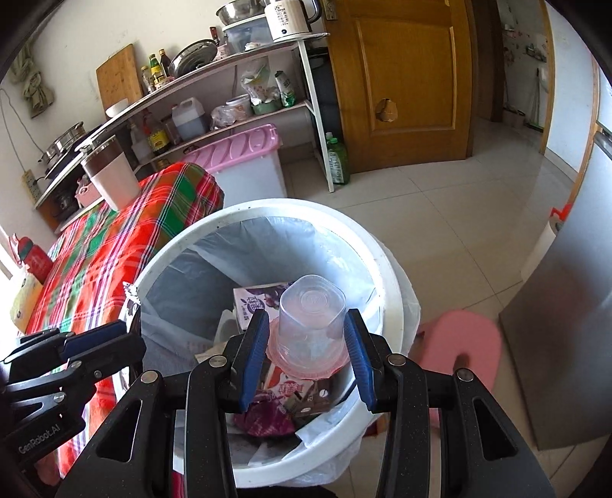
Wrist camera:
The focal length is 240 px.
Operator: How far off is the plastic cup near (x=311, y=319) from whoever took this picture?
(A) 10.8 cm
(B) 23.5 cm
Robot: (A)
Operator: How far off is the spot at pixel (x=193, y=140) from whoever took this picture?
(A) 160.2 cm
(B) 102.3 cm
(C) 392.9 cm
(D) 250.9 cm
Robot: (B)
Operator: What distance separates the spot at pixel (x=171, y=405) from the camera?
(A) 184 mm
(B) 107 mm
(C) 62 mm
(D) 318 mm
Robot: (C)
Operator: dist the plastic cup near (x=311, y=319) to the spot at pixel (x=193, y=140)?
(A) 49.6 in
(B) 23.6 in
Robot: (A)
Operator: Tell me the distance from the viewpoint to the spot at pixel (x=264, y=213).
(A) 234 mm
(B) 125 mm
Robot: (A)
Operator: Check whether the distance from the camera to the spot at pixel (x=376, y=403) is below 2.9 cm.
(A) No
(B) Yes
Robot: (A)
